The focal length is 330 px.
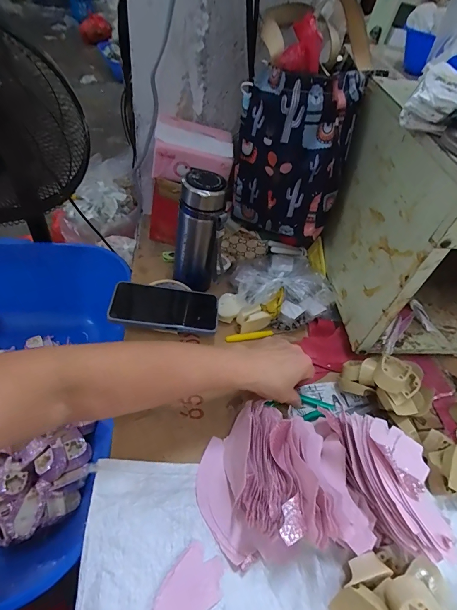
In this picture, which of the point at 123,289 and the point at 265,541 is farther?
the point at 123,289

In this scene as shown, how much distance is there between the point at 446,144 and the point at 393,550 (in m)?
0.439

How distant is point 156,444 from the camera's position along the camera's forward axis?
40.9 cm

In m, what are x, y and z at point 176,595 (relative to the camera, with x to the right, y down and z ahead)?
(-0.051, 0.287, 0.325)

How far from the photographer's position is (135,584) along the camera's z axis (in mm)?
326

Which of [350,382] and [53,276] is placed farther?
[53,276]

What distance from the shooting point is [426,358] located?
548 millimetres

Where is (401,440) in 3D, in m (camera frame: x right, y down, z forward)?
(0.205, 0.160, 0.389)

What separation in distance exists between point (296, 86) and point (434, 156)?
0.608ft

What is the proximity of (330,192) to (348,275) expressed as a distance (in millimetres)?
135

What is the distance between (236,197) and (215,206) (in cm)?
10.0

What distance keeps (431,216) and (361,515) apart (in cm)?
32.4

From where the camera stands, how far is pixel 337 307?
1.855ft

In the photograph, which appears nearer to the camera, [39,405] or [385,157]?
[39,405]

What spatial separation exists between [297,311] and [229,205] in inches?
8.97

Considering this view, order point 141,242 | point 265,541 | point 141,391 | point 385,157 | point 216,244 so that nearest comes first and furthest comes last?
point 141,391, point 265,541, point 385,157, point 216,244, point 141,242

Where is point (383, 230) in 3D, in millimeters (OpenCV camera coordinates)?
(204, -98, 433)

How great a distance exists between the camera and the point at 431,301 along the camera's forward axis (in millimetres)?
576

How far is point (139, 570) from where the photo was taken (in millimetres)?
333

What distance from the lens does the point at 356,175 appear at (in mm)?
512

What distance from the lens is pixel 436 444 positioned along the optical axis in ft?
1.415

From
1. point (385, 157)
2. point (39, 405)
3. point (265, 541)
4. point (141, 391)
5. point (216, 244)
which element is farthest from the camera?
point (216, 244)

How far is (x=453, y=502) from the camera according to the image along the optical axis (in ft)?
1.354
